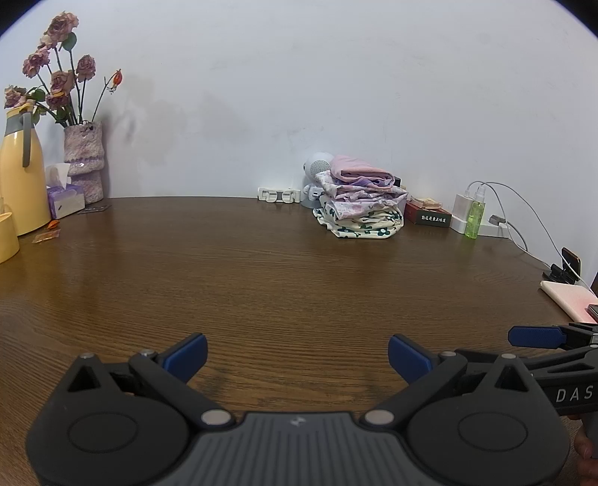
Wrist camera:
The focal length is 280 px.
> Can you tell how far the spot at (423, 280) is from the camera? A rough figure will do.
Approximately 359 mm
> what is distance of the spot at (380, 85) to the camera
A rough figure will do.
Approximately 556 mm
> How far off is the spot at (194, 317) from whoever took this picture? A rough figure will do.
Approximately 254 mm
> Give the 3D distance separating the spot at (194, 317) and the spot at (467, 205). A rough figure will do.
Approximately 638 mm
